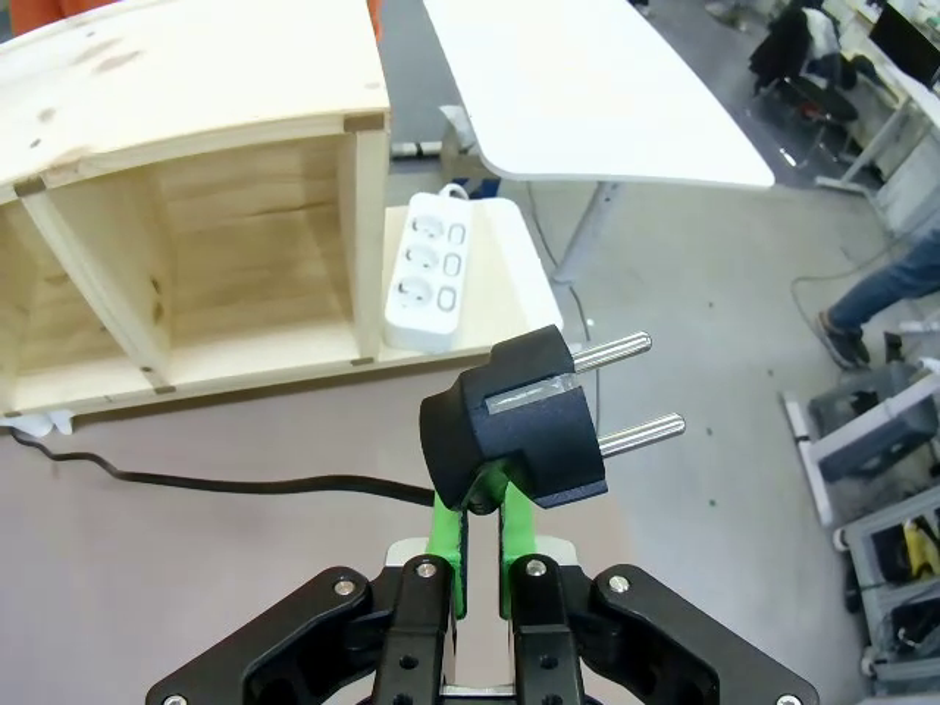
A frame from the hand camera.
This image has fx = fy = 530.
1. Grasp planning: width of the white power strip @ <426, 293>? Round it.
7 cm, roughly.
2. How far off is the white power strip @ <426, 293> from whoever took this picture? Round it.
Somewhere near 50 cm.
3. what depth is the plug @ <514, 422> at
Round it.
I'd estimate 11 cm.
